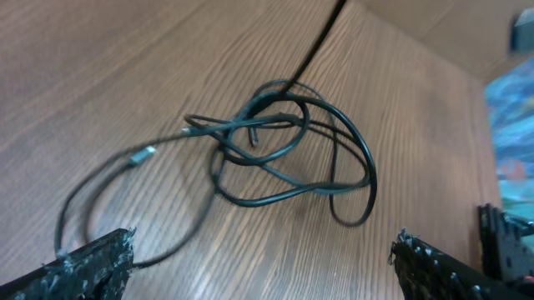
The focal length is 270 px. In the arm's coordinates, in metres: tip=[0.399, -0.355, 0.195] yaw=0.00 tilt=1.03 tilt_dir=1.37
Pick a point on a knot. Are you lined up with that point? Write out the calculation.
Knot: pixel (276, 142)
Going straight down, the gripper lands at: (199, 286)
Gap right in the picture ~ 0.080 m
Gap up in the picture ~ 0.178 m
Picture right, in the arm's axes = (cos(yaw), sin(yaw)) = (cos(0.00), sin(0.00)) = (1.000, 0.000)
Picture up, in the arm's axes = (-sin(yaw), cos(yaw)) = (0.000, 1.000)
Move = gap right * picture right + gap up * picture up = 0.080 * (1.000, 0.000) + 0.178 * (0.000, 1.000) = (0.080, 0.178) m
Goal = tip + move = (0.399, -0.355) + (0.080, 0.178) = (0.479, -0.177) m
Length of the move = sqrt(0.080**2 + 0.178**2) = 0.195 m
Lined up (within 0.02 m)? 0.195 >= 0.02, so no
